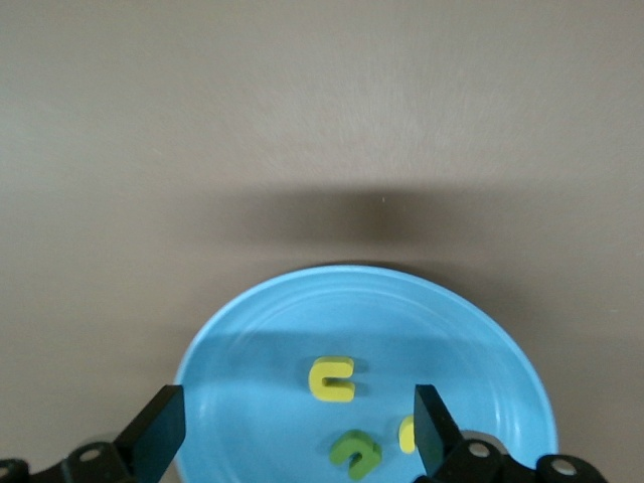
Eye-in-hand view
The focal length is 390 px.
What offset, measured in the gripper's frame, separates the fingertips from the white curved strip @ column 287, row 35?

not in this picture

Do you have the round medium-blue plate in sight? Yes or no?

yes

